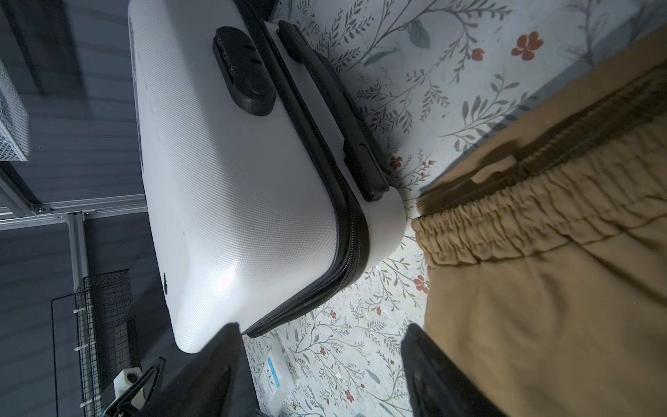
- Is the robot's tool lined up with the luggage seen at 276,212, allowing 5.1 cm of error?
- yep
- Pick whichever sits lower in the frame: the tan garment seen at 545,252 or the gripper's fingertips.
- the gripper's fingertips
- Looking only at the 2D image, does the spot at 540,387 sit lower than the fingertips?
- yep
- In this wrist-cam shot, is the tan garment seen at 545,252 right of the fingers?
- yep
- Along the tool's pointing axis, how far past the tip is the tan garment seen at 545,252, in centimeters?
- 4.9 cm
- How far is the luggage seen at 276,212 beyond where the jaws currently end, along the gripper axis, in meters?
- 0.067 m
